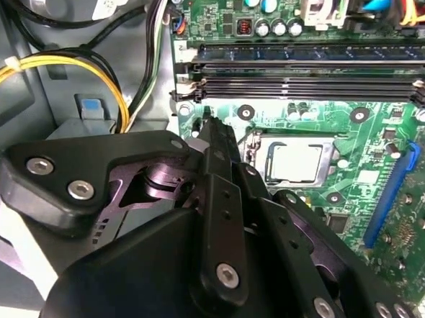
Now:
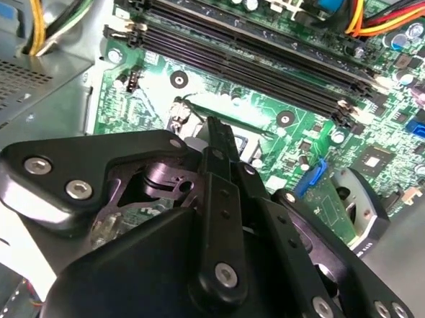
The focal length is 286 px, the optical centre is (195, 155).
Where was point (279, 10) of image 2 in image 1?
[325, 28]
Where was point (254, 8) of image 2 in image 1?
[299, 32]
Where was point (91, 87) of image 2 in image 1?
hidden
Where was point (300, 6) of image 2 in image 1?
[346, 14]
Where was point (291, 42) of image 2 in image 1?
[344, 47]
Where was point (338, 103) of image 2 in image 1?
[414, 84]
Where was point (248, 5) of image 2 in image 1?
[292, 32]
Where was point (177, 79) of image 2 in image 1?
[244, 112]
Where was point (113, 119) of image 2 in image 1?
hidden
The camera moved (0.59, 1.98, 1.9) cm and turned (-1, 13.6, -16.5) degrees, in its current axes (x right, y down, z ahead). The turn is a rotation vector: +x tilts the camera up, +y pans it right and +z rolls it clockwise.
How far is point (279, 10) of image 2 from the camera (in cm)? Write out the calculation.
Match in image 1: (325, 28)
Lens distortion: small
With the camera's turn undone = (325, 28) rotated by (1, -13.6, 16.5) degrees = (279, 63)
Parallax in y = 63 - 10 = 53 px
Pixels from centre = 63 - 155 = -92 px
Depth = (focal length * move down - pixels from centre * move ahead) / parallax = (286 * 1.98 - (-92) * 1.9) / 53 = (566.28 - (-174.8)) / 53 = 741.08 / 53 = 14.0 cm
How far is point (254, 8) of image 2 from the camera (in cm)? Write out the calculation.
Match in image 1: (299, 32)
Lens distortion: small
With the camera's turn undone = (299, 32) rotated by (1, -13.6, 16.5) degrees = (257, 58)
Parallax in y = 58 - 8 = 50 px
Pixels from centre = 58 - 155 = -97 px
Depth = (focal length * move down - pixels from centre * move ahead) / parallax = (286 * 1.98 - (-97) * 1.9) / 50 = (566.28 - (-184.3)) / 50 = 750.58 / 50 = 15.0 cm
